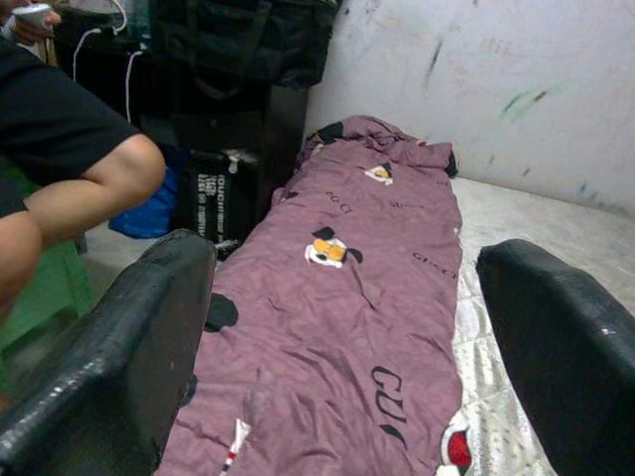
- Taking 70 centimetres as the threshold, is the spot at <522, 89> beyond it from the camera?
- Yes.
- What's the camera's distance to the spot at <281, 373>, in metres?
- 0.525 metres.
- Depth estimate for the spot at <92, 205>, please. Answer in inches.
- 31.0 inches.
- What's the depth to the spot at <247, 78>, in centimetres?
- 105.6 centimetres.
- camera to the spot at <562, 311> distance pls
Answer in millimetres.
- 70 millimetres.
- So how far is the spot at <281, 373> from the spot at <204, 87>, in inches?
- 33.6 inches.
